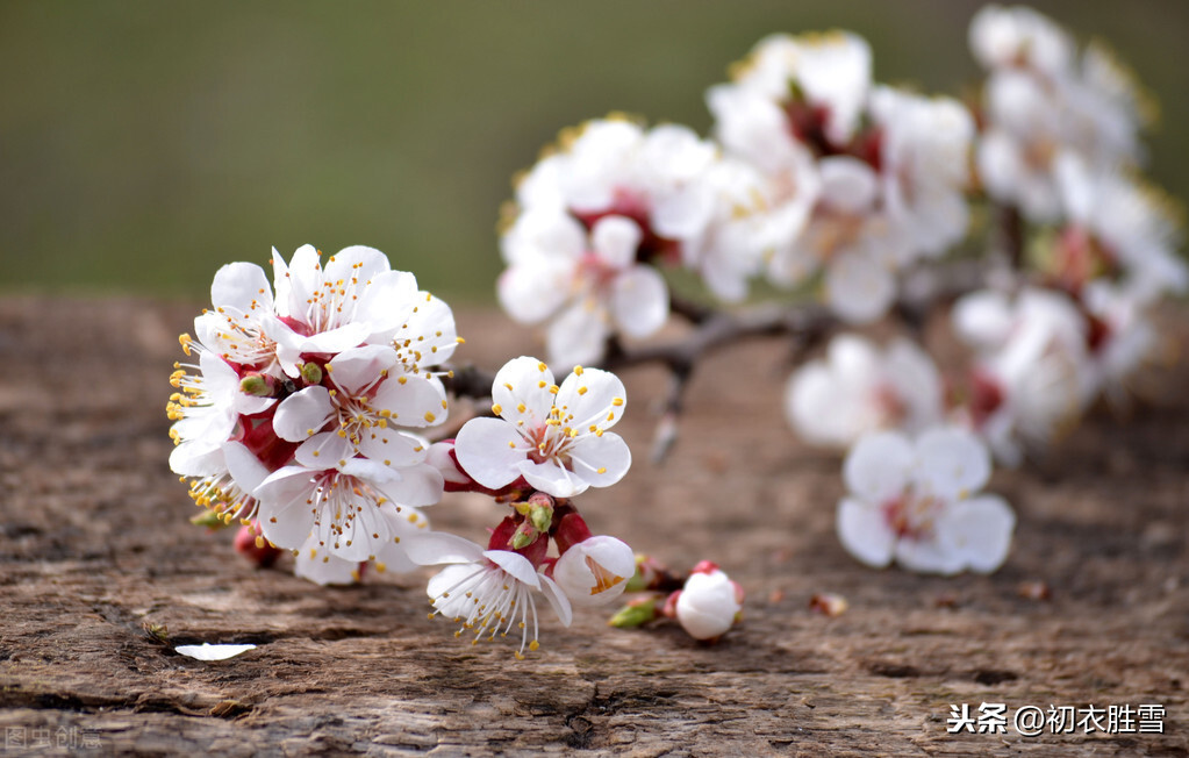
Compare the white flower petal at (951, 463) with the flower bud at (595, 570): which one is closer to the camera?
the flower bud
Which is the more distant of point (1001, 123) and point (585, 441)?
point (1001, 123)
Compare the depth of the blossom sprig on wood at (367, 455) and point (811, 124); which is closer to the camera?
the blossom sprig on wood at (367, 455)
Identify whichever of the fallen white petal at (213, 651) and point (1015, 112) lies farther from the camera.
point (1015, 112)
